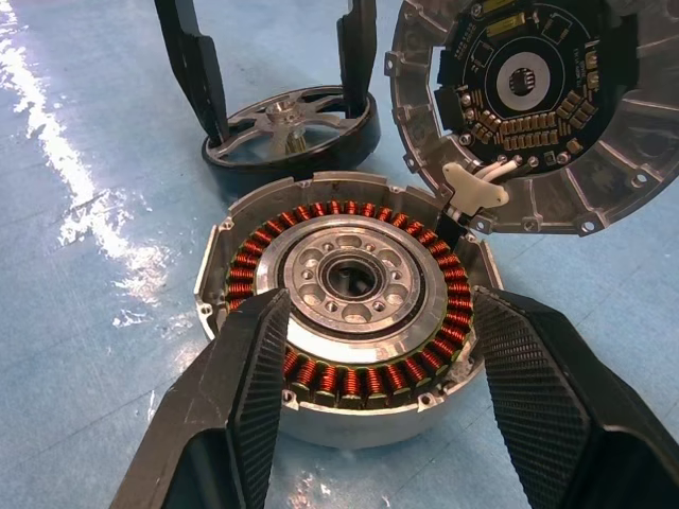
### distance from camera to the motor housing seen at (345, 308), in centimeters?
12.6

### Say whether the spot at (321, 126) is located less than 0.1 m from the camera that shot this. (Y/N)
N

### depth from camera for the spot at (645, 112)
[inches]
4.0

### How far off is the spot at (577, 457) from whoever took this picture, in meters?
0.062

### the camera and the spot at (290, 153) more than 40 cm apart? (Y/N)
N

